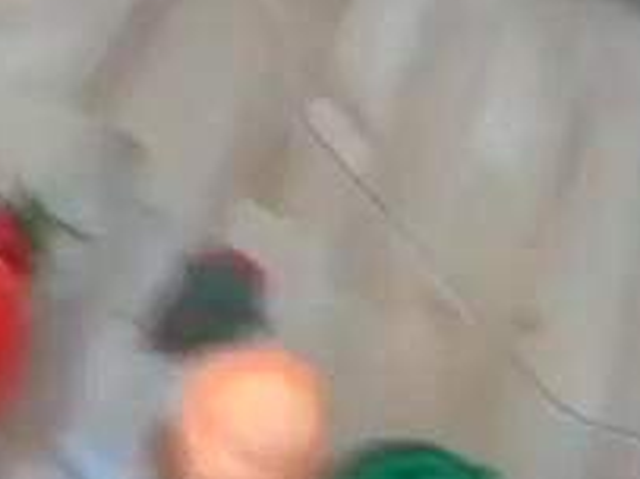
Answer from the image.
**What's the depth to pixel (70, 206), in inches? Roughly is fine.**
About 16 inches

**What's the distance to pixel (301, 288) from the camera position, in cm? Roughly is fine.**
About 43 centimeters

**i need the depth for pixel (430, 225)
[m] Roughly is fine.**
About 0.48 meters

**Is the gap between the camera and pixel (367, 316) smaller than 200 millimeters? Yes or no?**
No

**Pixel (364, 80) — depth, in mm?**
About 516 millimeters

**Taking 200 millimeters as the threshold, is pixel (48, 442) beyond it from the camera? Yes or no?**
Yes

